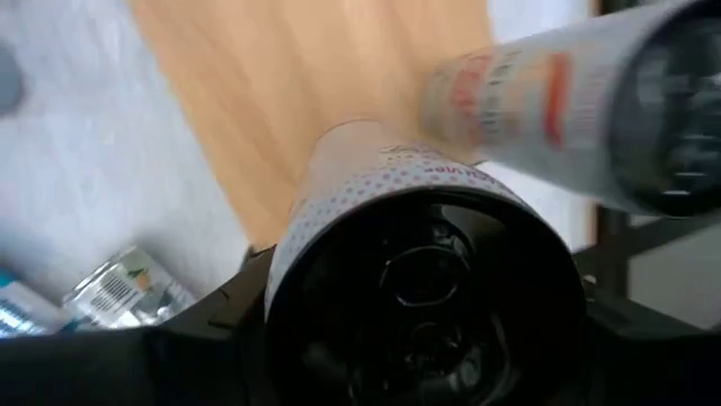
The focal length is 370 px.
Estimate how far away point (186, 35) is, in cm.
20.6
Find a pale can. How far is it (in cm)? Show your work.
Location: (423, 254)
Edge pixels: (273, 262), (572, 262)
Apparent size = 572 − 273 = 299 px
Actual size ≈ 5.7 cm
Distance = focal length × actual size ÷ apparent size = 370 × 5.7 ÷ 299 = 7.1 cm
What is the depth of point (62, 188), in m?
0.262
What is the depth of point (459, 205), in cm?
7.0
